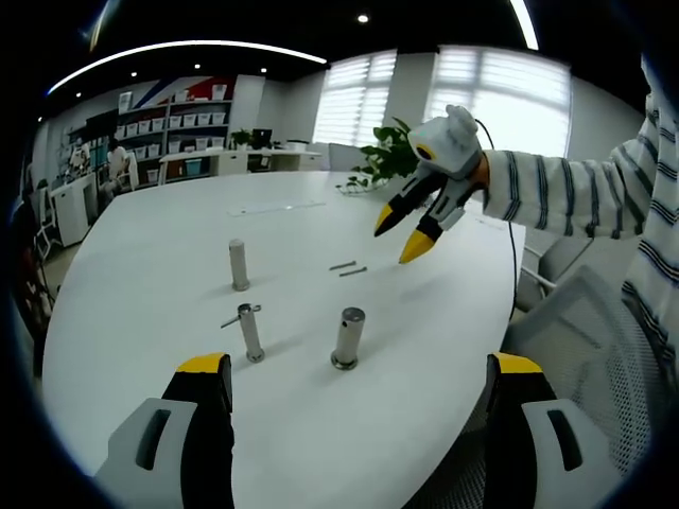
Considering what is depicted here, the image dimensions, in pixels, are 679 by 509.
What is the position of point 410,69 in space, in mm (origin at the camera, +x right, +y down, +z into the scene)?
(745, -2551, 2153)

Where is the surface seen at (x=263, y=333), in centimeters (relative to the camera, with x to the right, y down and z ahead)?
(-9.6, 7.9, 21.7)

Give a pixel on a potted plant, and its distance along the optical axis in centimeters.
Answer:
[392, 147], 84.7 centimeters

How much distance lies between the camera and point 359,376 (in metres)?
0.19

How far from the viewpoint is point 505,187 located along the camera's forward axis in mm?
231

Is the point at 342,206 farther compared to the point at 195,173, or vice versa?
the point at 195,173

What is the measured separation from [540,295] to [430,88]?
2.56 m

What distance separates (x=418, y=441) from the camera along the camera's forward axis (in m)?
0.14

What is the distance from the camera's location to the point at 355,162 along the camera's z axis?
150.5cm

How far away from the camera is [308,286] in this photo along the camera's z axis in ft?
0.99

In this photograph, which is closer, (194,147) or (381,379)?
(381,379)

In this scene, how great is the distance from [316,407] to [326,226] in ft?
1.32

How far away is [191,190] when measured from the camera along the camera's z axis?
635 millimetres

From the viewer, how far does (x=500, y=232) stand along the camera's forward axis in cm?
85.3

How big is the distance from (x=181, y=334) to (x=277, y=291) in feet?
0.46

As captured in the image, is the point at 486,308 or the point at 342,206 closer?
the point at 486,308

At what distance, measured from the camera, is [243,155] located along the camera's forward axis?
2.37 m

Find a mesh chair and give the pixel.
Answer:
(595,340)

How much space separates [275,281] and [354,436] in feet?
0.73
